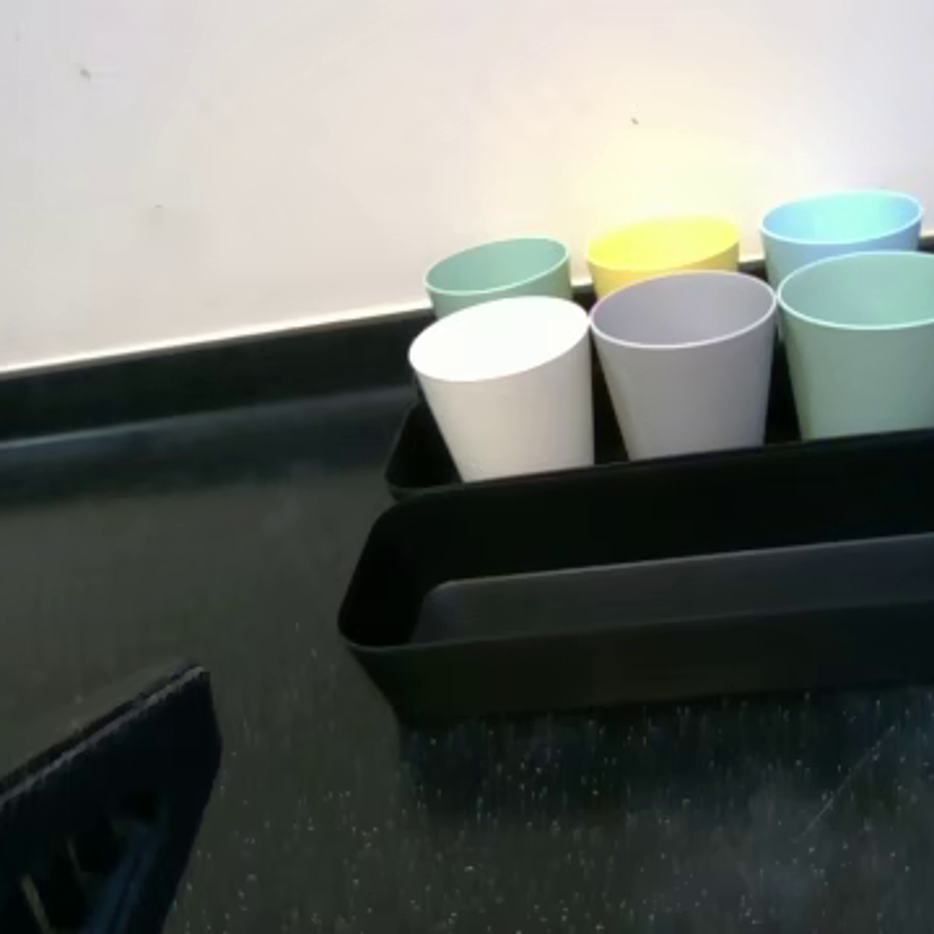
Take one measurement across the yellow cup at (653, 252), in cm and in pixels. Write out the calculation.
Actual span ≈ 7.5 cm
Edge pixels: (591, 265), (738, 235)
Apparent span = sqrt((738 - 591)^2 + (265 - 235)^2) = 150 px
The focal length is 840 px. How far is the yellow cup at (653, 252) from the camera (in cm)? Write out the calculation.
Depth = focal length * actual span / apparent span = 840 * 7.5 / 150 = 42.0 cm
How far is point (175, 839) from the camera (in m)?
0.09
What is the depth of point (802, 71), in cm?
42.2
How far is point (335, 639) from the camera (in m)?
0.34
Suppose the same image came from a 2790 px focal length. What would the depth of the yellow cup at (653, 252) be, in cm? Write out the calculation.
Depth = focal length * actual span / apparent span = 2790 * 7.5 / 150 = 139.5 cm
